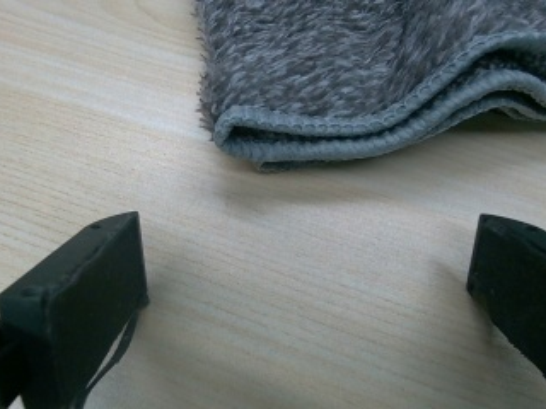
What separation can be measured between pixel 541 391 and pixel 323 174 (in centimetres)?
7.8

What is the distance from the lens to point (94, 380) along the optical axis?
3.49 inches

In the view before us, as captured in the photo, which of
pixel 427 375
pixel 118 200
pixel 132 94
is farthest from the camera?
pixel 132 94

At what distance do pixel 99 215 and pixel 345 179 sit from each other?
7.5 centimetres

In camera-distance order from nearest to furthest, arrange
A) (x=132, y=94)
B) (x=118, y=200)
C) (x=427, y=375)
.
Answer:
(x=427, y=375)
(x=118, y=200)
(x=132, y=94)

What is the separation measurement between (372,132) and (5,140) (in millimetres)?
120

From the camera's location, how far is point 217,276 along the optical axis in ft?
0.334

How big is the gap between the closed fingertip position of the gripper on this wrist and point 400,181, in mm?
34

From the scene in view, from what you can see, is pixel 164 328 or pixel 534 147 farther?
pixel 534 147

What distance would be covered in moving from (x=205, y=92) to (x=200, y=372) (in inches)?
3.14

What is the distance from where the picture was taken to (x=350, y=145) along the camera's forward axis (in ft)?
0.341

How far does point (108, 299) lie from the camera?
0.071m

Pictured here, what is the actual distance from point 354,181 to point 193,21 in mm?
97

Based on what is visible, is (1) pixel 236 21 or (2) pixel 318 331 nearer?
(2) pixel 318 331

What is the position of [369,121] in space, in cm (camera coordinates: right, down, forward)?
(2.7, -2.3, 10.2)

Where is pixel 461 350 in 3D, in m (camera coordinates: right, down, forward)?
(0.047, 0.037, 0.093)

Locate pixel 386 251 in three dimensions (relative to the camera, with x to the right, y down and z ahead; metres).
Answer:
(0.032, 0.013, 0.105)

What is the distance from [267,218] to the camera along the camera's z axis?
0.360ft

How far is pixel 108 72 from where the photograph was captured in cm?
13.9

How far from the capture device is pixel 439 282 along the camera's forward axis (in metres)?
0.101

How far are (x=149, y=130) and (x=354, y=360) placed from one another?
0.313ft

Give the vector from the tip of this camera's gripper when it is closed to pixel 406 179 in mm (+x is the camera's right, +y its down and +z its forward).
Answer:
(33, -14, 4)

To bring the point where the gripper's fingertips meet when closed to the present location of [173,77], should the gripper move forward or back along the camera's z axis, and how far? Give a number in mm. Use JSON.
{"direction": "forward", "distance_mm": 25}

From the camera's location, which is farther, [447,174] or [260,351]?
[447,174]

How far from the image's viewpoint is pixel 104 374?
9.0 centimetres

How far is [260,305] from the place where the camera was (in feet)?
0.322

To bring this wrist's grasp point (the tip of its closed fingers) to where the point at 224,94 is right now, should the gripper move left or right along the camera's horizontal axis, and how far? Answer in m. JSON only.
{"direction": "left", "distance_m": 0.023}
